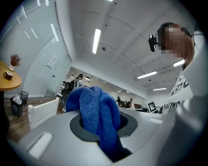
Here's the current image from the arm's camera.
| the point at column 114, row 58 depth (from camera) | 3158 mm |
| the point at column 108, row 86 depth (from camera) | 5119 mm |
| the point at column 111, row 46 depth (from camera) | 2456 mm |
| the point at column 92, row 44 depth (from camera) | 2391 mm |
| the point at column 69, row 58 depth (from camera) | 2299 mm |
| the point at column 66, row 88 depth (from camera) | 1487 mm |
